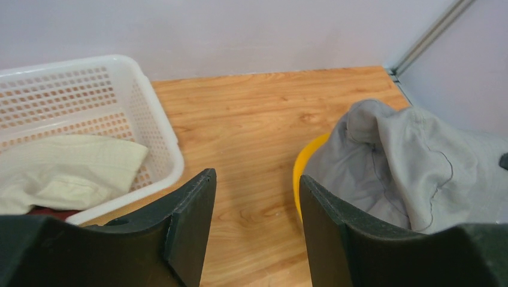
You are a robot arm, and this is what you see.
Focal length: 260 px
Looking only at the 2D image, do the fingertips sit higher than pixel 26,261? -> Yes.
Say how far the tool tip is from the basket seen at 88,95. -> 0.448 m.
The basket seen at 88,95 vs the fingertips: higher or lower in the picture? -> Higher.
